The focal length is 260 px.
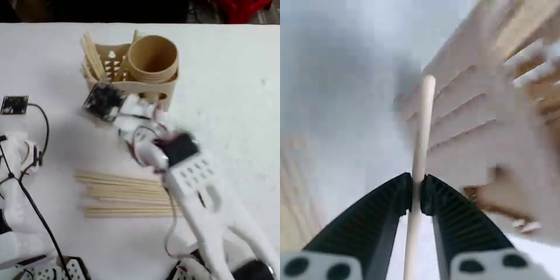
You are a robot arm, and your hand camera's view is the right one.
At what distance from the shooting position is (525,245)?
29.6 cm

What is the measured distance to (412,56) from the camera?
0.28 metres

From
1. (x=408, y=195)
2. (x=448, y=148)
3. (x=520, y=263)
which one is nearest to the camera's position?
(x=520, y=263)

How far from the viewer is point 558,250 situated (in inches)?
12.22

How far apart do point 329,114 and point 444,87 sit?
0.388ft

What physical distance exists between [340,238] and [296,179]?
0.16 metres

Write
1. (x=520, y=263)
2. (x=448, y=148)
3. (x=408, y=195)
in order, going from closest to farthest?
(x=520, y=263) < (x=408, y=195) < (x=448, y=148)

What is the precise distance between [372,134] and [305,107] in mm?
63

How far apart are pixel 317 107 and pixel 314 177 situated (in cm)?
6.2

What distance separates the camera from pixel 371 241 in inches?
3.40

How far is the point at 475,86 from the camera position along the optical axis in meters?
0.15

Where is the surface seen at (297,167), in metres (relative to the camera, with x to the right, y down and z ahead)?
(-0.105, 0.023, 0.229)

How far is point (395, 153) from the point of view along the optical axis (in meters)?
0.26

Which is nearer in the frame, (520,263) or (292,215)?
(520,263)

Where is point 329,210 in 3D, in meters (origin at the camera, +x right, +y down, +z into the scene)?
(-0.079, 0.062, 0.233)

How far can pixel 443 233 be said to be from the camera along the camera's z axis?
0.298 feet

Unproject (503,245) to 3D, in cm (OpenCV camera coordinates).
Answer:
(2.7, 3.4, 8.4)

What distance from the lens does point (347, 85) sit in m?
0.25

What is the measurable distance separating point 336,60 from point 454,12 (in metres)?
0.15

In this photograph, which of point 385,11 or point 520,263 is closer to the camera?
point 520,263

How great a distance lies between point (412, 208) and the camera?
13.6 centimetres

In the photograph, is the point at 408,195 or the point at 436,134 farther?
the point at 436,134

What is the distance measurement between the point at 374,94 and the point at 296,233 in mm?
140
